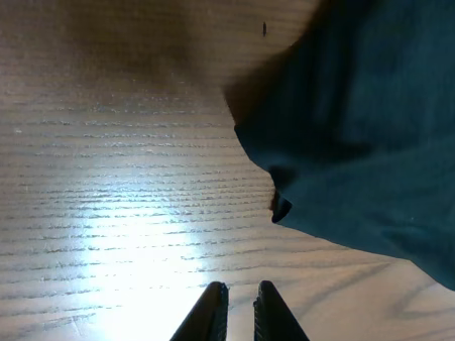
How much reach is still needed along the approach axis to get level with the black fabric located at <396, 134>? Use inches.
About 4.4 in.
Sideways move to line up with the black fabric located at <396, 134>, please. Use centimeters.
Right 9.4 cm.
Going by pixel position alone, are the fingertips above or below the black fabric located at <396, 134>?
Below.
